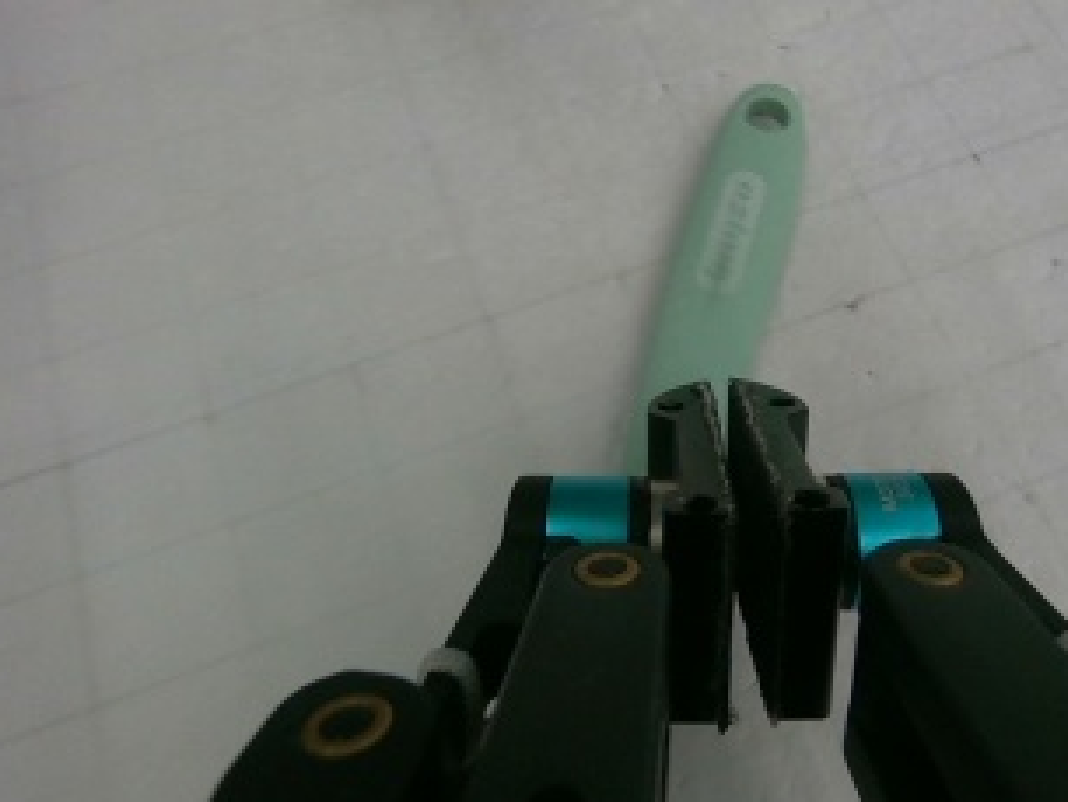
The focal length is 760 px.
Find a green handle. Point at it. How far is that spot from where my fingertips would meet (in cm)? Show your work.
Where the fingertips would meet: at (702, 462), depth ≈ 11.2 cm
Green handle: at (730, 253), depth ≈ 13.2 cm
Forward = object depth - fingertip depth = 13.2 - 11.2 = 2.0 cm
Right of the fingertips ≈ 0.6 cm
Down from the fingertips ≈ -3.5 cm
Distance = sqrt(forward^2 + right^2 + down^2) = sqrt(2.0^2 + 0.6^2 + (-3.5)^2) = 4.1 cm
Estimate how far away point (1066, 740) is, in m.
0.045
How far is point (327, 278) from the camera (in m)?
0.133
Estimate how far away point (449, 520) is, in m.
0.118
